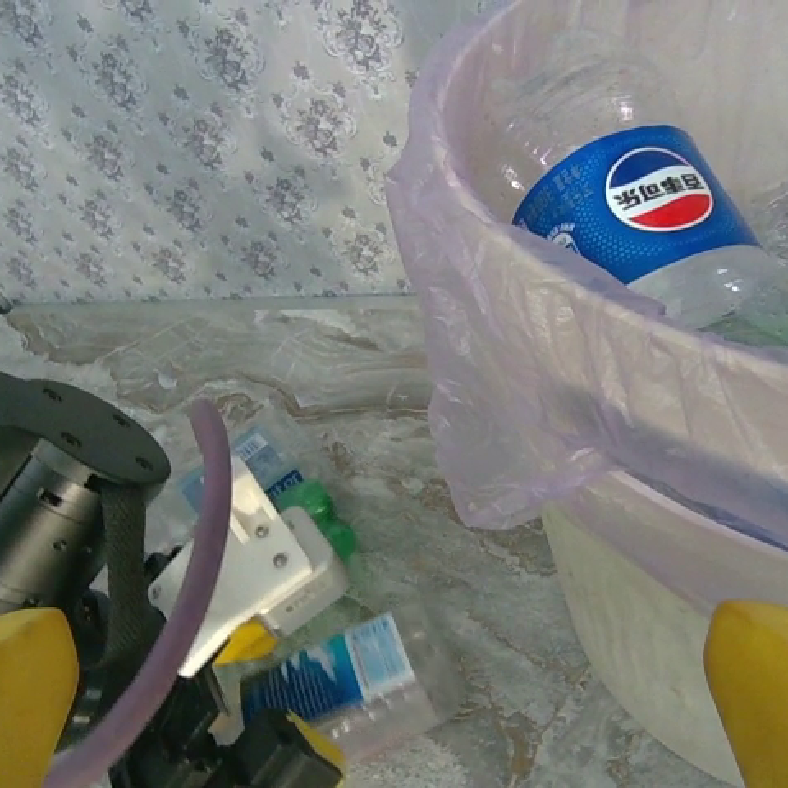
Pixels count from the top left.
Measured left/right from the fingertips, the bin located at [657, 439] sits five centimetres to the right.
The forward distance from the fingertips along the approach axis to the bin located at [657, 439] is three centimetres.
From the hand's current position, the blue-labelled bottle located at [606, 179] is to the right.
In this camera frame, the fingers aim at the blue-labelled bottle located at [606, 179] once they move up.
For the fingers to point right at the bin located at [657, 439], the wrist-cam view says move up.
The depth of the blue-labelled bottle located at [606, 179] is sixteen centimetres.
